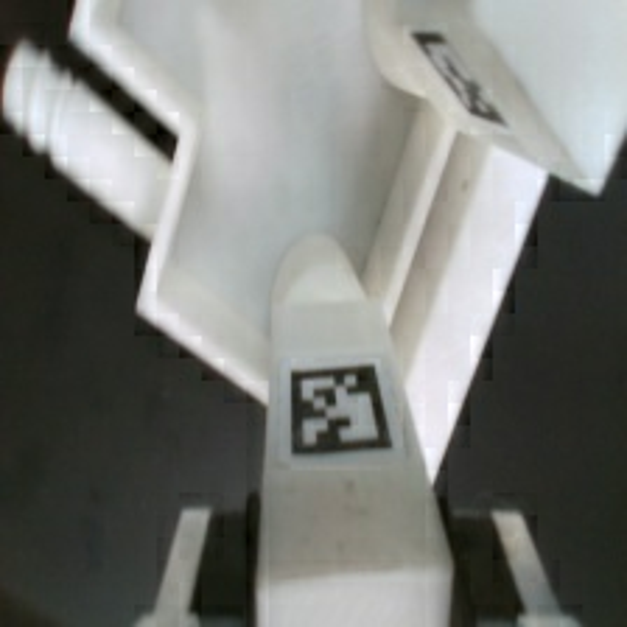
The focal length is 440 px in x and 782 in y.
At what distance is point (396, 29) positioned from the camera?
4.52 inches

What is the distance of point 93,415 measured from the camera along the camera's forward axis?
16.3 centimetres

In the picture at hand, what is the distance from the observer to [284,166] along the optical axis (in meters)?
0.155

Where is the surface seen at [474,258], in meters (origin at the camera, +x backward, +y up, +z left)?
(-0.142, 0.009, -0.050)

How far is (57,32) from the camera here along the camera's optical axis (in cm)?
13.8

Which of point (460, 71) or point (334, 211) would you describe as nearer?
point (460, 71)

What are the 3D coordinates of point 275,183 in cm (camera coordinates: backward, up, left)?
(-15.5, 2.5, 1.5)

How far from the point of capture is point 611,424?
0.641ft

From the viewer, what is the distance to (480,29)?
0.070 meters

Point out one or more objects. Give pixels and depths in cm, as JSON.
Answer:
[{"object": "flat panel", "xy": [239, 211], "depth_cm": 15.5}]

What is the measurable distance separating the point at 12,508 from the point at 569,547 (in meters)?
0.233

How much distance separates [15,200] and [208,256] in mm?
63

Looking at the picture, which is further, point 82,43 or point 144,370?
point 144,370

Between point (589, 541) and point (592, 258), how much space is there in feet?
0.255

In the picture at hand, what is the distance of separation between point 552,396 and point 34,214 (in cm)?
20.2

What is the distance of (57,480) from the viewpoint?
165 millimetres

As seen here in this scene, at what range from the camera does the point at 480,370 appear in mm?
182

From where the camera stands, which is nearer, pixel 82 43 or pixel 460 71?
pixel 460 71
